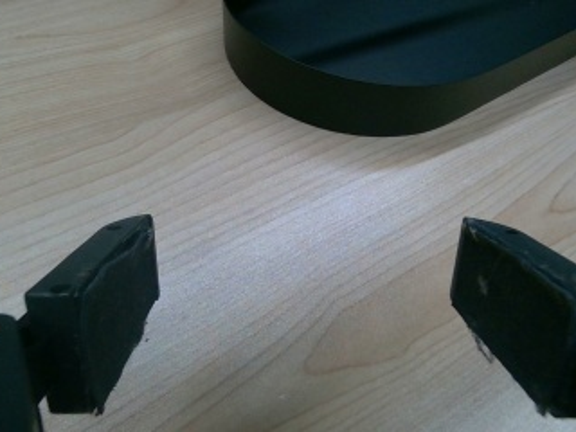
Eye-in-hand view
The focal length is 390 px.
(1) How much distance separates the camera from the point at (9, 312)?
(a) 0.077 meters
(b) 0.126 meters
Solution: b
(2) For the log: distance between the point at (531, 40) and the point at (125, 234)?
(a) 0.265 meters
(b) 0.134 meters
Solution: a
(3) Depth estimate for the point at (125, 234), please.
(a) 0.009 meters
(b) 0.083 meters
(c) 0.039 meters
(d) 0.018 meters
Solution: b
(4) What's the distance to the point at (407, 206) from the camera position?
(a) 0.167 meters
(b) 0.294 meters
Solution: a
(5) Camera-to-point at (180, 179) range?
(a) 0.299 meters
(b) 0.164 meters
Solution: b
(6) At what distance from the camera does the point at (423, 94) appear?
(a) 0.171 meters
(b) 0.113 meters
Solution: a
